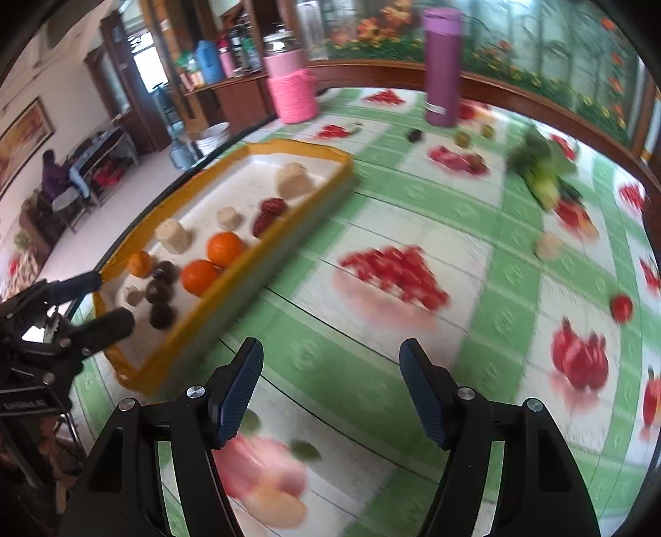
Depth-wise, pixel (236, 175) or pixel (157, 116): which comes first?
Pixel (236, 175).
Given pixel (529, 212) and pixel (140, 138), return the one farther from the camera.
Pixel (140, 138).
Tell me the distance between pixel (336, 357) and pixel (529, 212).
26.7 cm.
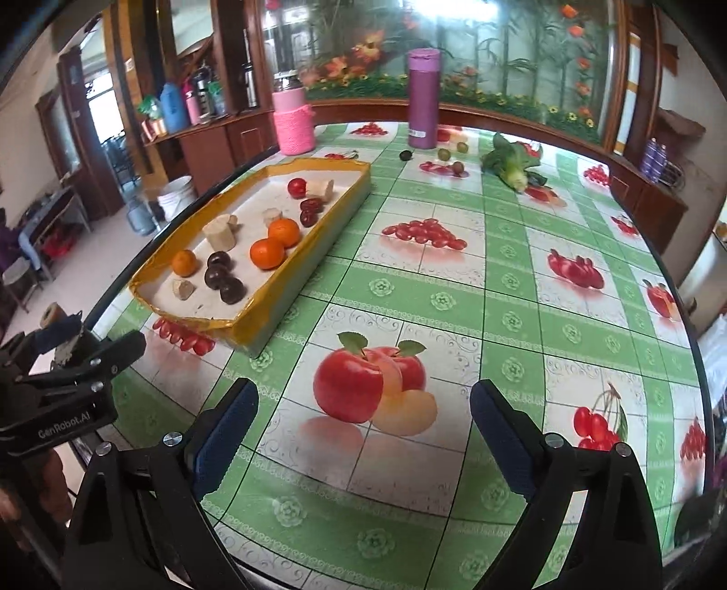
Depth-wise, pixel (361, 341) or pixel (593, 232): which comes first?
Pixel (361, 341).
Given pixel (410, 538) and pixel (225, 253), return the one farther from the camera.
Pixel (225, 253).
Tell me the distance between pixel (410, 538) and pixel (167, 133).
213.4 cm.
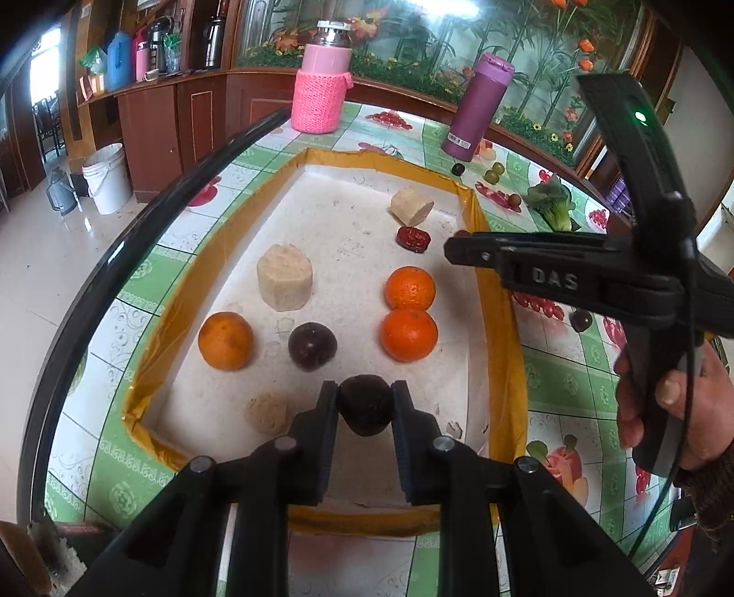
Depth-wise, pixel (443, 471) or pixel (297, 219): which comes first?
Pixel (443, 471).
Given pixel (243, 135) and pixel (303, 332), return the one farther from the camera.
Pixel (243, 135).
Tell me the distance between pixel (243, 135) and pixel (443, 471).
41.8 cm.
